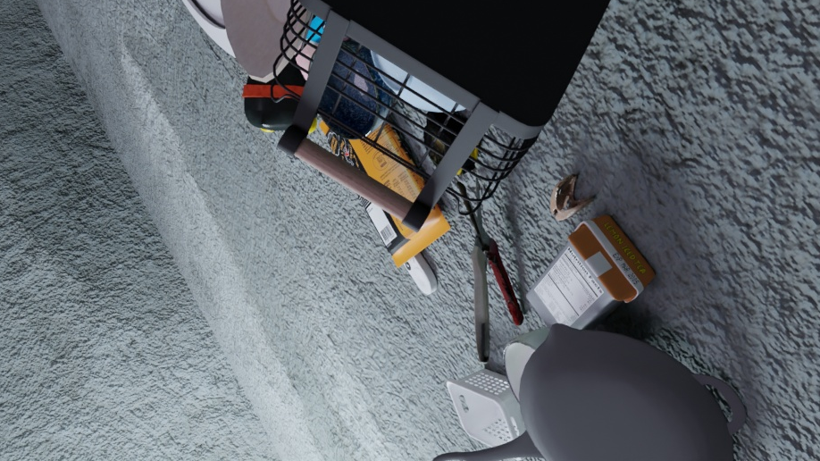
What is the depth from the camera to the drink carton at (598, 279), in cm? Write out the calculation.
Opposite edges: (538, 315), (631, 240)
True size across the view ~ 10.6 cm
Apparent size = sqrt((631 - 538)**2 + (315 - 240)**2) = 119 px
Focal length ~ 820 px
Depth = focal length * true size / apparent size = 820 * 10.6 / 119 = 73.0 cm
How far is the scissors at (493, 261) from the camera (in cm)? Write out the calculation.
Opposite edges: (465, 186), (485, 363)
True size across the view ~ 18.0 cm
Apparent size = sqrt((485 - 465)**2 + (363 - 186)**2) = 178 px
Depth = focal length * true size / apparent size = 820 * 18.0 / 178 = 82.9 cm
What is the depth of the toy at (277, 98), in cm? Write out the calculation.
Opposite edges: (283, 68), (283, 130)
True size across the view ~ 8.6 cm
Apparent size = 130 - 68 = 62 px
Depth = focal length * true size / apparent size = 820 * 8.6 / 62 = 113.7 cm
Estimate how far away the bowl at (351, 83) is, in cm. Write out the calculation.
Opposite edges: (369, 50), (337, 134)
True size across the view ~ 10.4 cm
Apparent size = sqrt((369 - 337)**2 + (134 - 50)**2) = 90 px
Depth = focal length * true size / apparent size = 820 * 10.4 / 90 = 94.8 cm
